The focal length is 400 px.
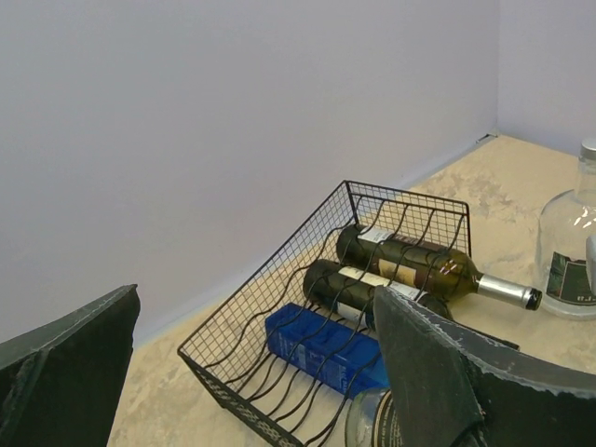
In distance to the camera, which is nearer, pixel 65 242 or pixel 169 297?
pixel 65 242

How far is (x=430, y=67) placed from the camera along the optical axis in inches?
30.69

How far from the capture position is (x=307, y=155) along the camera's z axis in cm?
73.5

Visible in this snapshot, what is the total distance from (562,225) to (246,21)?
0.498 metres

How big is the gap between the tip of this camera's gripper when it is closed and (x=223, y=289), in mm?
630

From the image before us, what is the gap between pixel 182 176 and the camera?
639mm

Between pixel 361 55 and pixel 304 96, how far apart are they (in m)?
0.127

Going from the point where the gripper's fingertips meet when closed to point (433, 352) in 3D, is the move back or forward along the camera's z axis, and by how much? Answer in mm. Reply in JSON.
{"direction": "back", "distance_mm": 52}

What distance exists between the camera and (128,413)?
1.950 ft

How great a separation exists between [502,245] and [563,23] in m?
0.405

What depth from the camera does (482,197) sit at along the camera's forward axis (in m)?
0.763

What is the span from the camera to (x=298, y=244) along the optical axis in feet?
2.608

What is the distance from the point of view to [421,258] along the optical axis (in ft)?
1.892

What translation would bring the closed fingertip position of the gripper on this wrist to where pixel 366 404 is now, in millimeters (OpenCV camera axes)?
(74, 130, 198)

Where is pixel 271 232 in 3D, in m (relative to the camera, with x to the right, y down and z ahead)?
(-0.052, 0.017, 0.767)

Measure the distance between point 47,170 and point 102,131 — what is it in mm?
95

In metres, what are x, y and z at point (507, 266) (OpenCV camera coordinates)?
(0.319, 0.066, 0.626)

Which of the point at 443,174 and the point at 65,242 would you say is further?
the point at 443,174

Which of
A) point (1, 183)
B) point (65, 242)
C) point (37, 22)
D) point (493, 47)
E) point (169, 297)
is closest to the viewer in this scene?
point (37, 22)

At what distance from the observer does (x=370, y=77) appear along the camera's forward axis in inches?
28.57

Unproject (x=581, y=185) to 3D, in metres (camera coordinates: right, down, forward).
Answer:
(0.311, -0.041, 0.453)

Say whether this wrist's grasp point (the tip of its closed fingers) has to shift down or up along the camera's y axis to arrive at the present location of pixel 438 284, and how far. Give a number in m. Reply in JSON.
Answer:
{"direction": "down", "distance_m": 0.058}

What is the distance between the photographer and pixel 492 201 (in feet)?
2.448

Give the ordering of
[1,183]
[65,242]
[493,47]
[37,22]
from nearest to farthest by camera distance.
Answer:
[37,22] < [1,183] < [65,242] < [493,47]

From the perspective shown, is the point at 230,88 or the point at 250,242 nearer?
the point at 230,88

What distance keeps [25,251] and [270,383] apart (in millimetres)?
412

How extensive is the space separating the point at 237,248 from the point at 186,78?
312 mm
